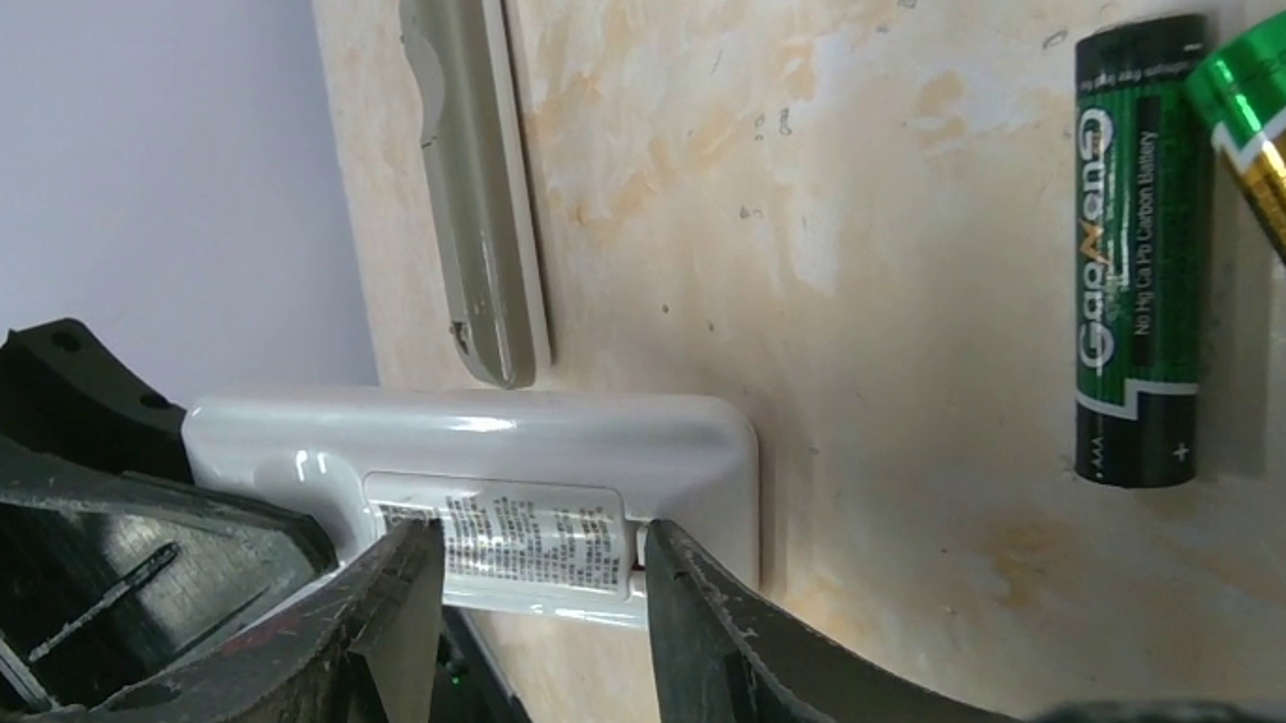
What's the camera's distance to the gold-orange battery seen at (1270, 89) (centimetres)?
Roughly 6.1 centimetres.
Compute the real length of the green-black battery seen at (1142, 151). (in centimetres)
4.2 centimetres end to end.
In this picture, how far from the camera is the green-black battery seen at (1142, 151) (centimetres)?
Estimated at 7.1 centimetres.
